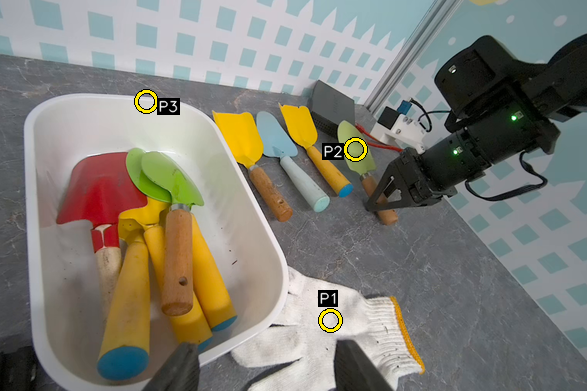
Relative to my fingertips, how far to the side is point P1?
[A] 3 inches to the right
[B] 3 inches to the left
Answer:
A
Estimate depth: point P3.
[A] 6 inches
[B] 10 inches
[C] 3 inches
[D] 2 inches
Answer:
B
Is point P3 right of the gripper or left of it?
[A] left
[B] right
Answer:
A
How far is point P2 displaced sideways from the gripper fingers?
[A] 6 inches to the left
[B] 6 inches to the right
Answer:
B
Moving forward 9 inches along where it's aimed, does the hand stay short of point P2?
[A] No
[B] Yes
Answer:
B
